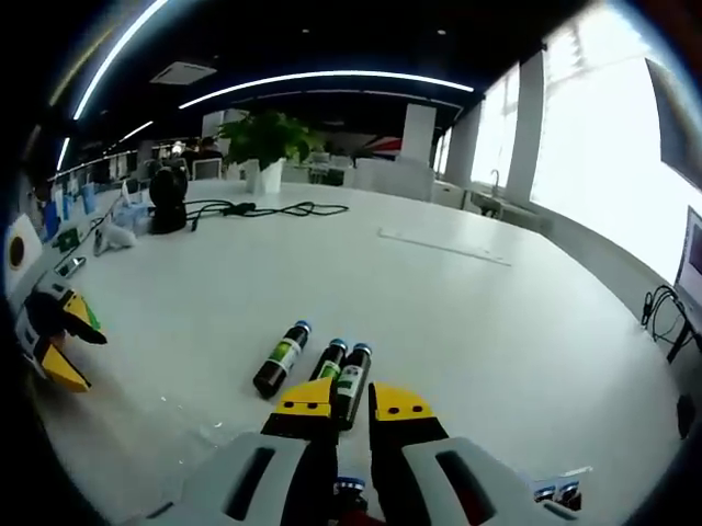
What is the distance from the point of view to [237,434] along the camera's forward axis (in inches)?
3.89

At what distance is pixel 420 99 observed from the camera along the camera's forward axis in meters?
4.050

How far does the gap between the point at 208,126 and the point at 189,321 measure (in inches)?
241.40

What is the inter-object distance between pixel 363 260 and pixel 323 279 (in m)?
0.086

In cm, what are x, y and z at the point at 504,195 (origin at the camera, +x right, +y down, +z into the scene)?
(159.9, -82.6, 214.4)

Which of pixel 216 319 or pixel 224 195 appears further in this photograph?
pixel 224 195

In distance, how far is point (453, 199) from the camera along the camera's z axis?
2602mm

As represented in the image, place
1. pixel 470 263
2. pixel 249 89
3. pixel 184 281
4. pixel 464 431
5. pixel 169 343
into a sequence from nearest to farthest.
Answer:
pixel 464 431 < pixel 169 343 < pixel 184 281 < pixel 470 263 < pixel 249 89

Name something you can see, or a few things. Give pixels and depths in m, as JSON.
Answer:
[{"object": "desk", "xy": [461, 307], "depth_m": 0.258}]

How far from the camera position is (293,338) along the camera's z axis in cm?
16.4

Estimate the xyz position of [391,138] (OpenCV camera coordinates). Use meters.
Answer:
(0.760, -3.314, 5.171)

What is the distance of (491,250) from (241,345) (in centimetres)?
52.5

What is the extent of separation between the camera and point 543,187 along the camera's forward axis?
1426 millimetres

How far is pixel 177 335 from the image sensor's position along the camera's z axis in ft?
0.506

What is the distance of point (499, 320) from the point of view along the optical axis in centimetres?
23.9

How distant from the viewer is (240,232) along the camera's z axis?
1.280 feet

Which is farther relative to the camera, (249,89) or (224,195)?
(249,89)

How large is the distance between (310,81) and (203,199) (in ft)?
15.877
